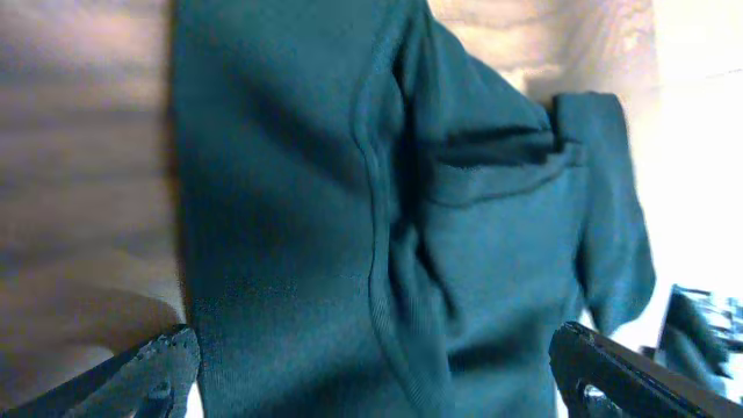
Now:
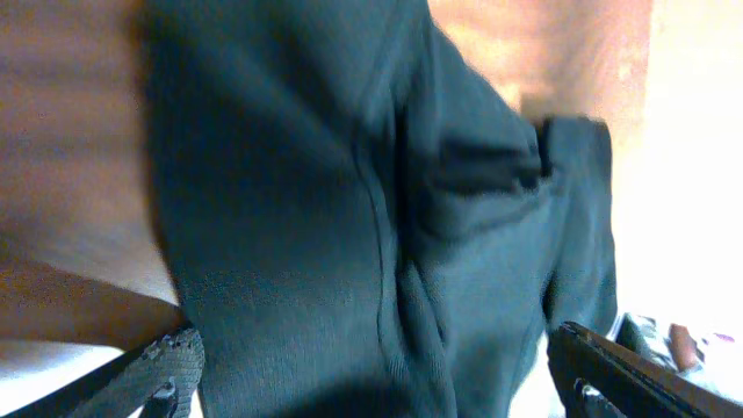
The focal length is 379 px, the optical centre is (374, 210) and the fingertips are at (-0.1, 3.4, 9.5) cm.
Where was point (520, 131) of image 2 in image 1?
[529, 111]
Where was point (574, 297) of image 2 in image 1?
[605, 262]
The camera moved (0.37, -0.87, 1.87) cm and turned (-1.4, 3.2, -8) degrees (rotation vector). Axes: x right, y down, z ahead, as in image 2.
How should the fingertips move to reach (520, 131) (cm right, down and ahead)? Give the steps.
Match in image 1: (529, 111)
Lens distortion: small
Corrected for the turn = (529, 111) rotated by (1.4, -3.2, 8) degrees = (518, 124)
Parallax in y = 124 - 131 = -7 px, too small to triangulate
Estimated depth ≈ 21.4 cm
Right of the camera = (x - centre x) × depth / focal length = (520 - 374) × 21.4 / 379 = 8.2 cm
Down from the camera = (y - centre y) × depth / focal length = (131 - 210) × 21.4 / 379 = -4.5 cm
Offset = (right, down, depth) - fingertips = (8.2, -4.5, 21.4) - (-0.1, 3.4, 9.5) = (8.3, -7.9, 11.9) cm
Between the fingers? no
